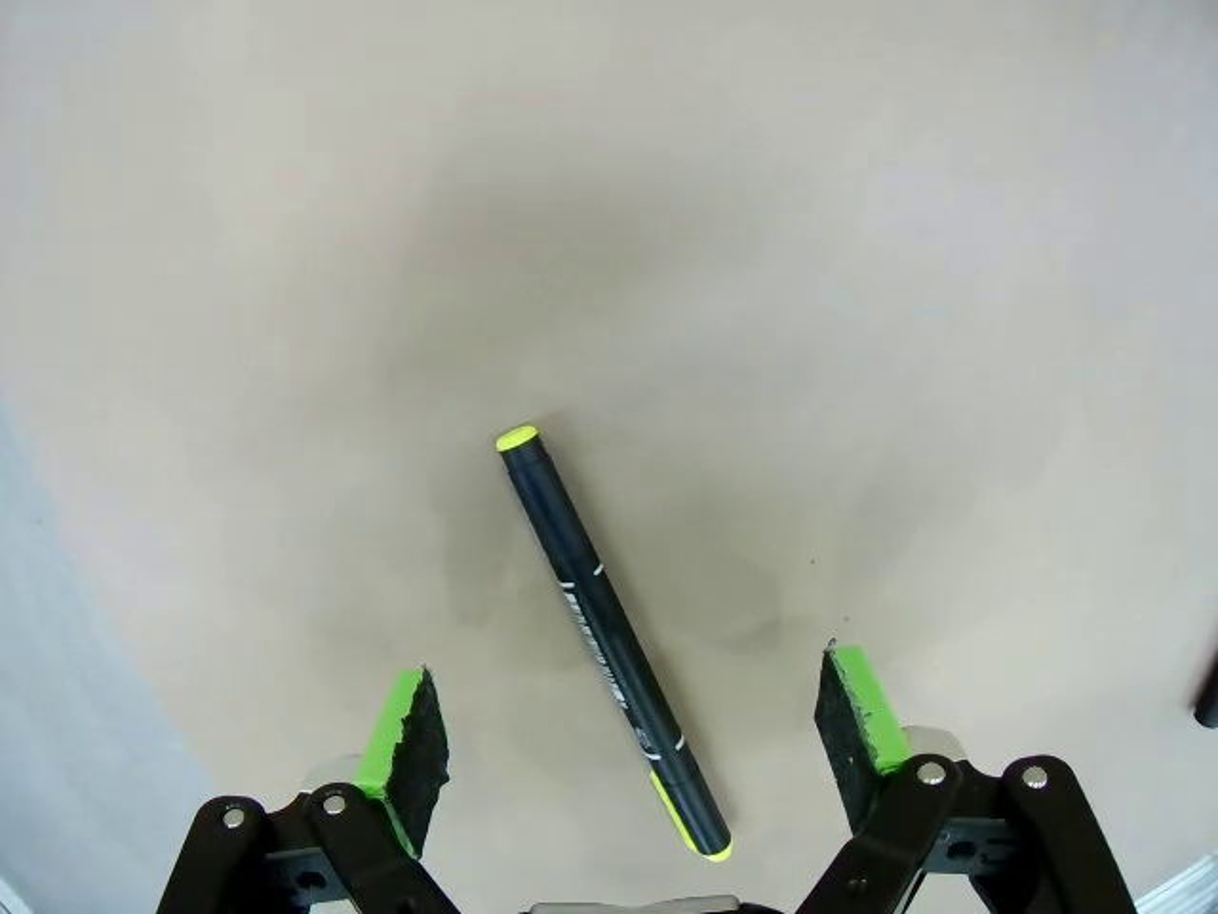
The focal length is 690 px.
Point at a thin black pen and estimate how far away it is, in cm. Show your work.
Position in the image: (609, 636)
Edge pixels: (595, 654), (636, 635)
Apparent size = √((636 − 595)² + (654 − 635)²) = 45 px
Physical size ≈ 1.1 cm
Distance = focal length × physical size ÷ apparent size = 690 × 1.1 ÷ 45 = 16.9 cm
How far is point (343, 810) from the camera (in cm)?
9.4
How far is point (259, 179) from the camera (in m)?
0.14
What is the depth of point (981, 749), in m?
0.17
